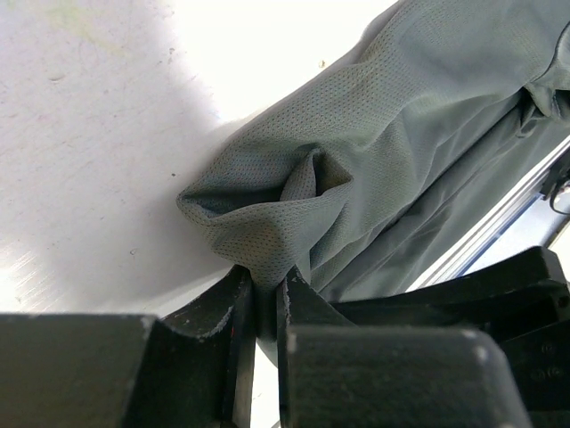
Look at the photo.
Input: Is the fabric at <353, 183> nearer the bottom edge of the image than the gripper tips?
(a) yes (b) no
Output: (b) no
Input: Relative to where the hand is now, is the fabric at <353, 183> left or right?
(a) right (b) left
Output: (a) right
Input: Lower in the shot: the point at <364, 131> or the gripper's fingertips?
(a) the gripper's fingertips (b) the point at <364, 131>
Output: (a) the gripper's fingertips
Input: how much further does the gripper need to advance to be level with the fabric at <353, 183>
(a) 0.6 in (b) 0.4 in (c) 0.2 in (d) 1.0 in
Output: (d) 1.0 in
